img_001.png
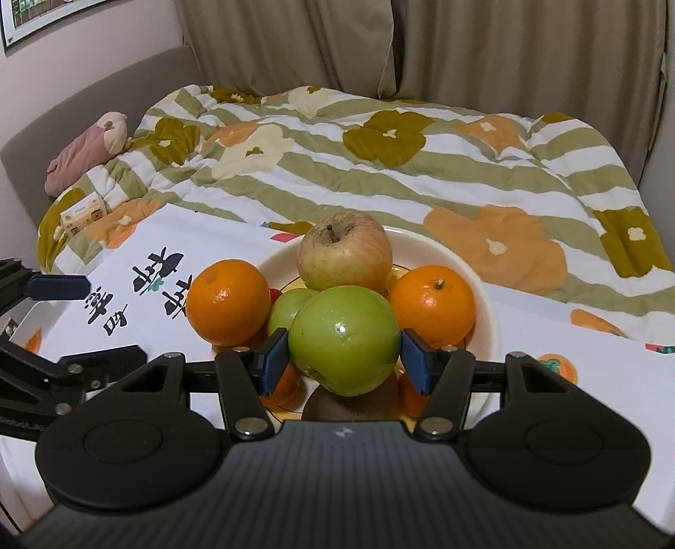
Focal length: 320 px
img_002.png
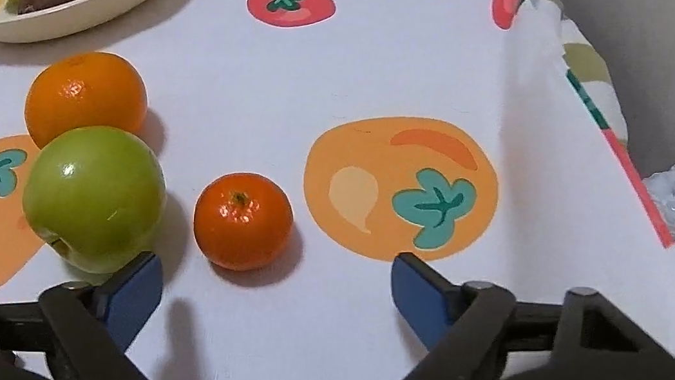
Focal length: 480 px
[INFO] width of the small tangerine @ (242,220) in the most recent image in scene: 0.037 metres
